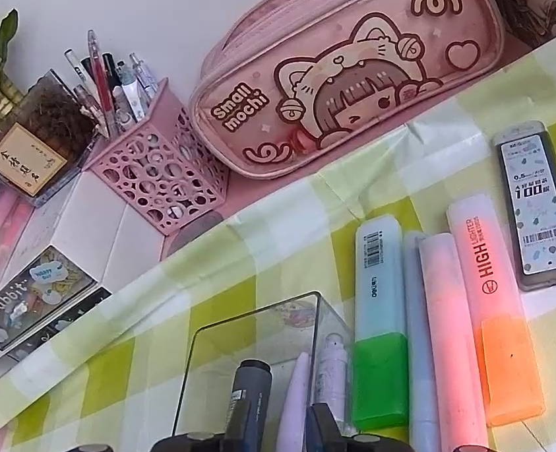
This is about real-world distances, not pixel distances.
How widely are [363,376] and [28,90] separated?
374mm

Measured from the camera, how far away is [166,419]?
27.4cm

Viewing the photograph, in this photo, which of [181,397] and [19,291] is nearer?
[181,397]

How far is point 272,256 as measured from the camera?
1.035 feet

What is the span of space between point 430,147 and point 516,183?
0.068 m

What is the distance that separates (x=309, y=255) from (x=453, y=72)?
0.160 meters

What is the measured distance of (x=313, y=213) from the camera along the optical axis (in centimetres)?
30.8

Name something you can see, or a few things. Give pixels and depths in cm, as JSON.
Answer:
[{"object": "lead case", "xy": [541, 211], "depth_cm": 20.8}]

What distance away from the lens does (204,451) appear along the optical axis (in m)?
0.089

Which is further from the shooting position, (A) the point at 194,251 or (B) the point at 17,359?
(B) the point at 17,359

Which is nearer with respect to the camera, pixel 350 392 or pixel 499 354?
pixel 499 354

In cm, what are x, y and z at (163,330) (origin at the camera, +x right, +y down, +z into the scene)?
(-8.1, 7.2, 33.5)

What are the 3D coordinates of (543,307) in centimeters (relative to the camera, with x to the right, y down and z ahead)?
(11.0, 3.0, 18.2)

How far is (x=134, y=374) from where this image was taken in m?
0.322

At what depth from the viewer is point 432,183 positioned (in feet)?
0.892

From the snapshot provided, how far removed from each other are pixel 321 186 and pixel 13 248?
0.257 metres

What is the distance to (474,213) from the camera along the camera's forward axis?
22.1 centimetres

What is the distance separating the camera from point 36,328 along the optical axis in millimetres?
362
